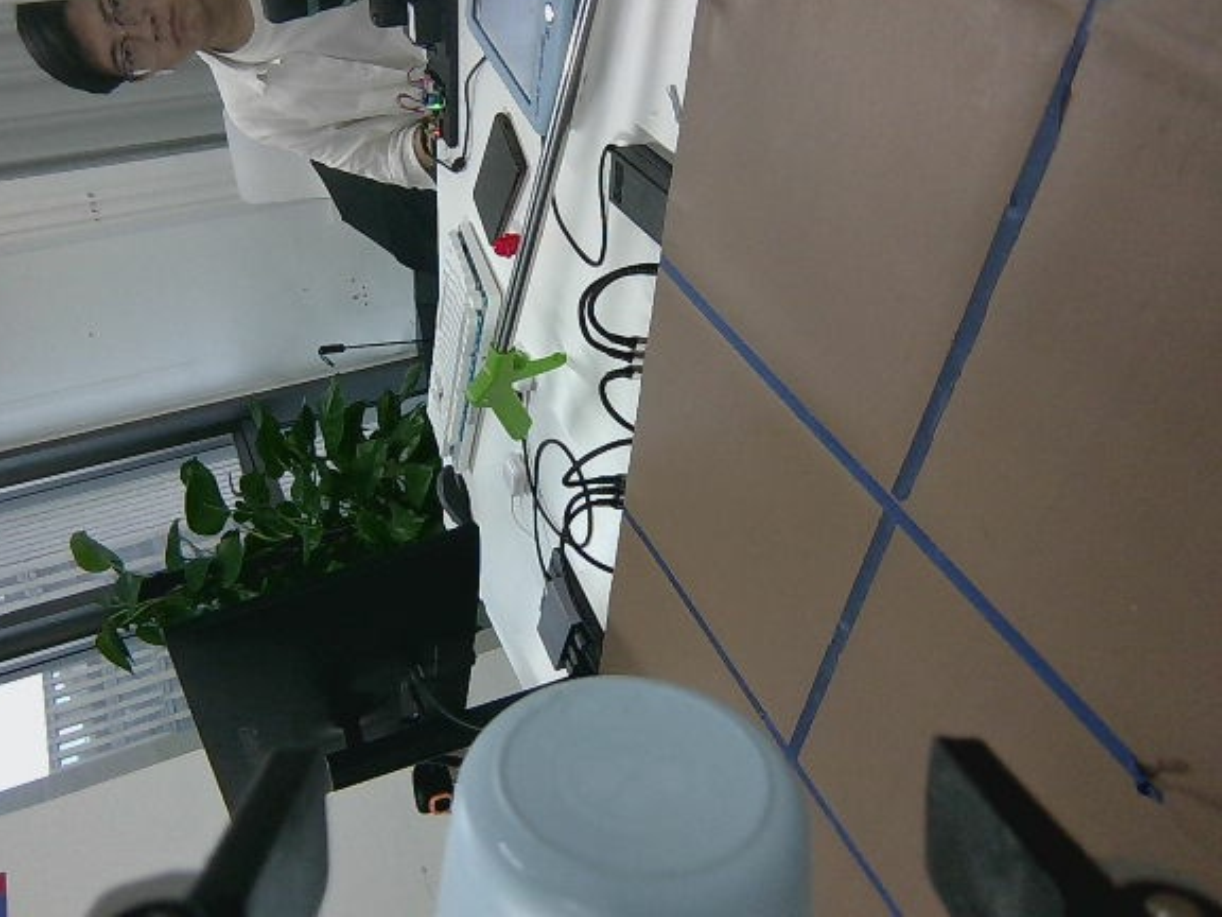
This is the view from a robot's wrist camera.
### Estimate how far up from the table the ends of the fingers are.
26.0 cm.

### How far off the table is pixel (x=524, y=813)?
28.0 cm.

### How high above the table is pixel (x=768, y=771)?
24.5 cm.

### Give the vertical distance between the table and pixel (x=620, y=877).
27.3 cm.

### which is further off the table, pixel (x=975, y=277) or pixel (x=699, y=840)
Pixel (x=699, y=840).

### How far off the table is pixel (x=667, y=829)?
26.3 cm.

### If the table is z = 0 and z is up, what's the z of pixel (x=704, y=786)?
25.5 cm.

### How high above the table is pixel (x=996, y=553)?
0.0 cm.

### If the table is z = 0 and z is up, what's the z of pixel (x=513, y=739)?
27.7 cm.

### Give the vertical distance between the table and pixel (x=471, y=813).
28.7 cm.

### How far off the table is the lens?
31.2 cm.

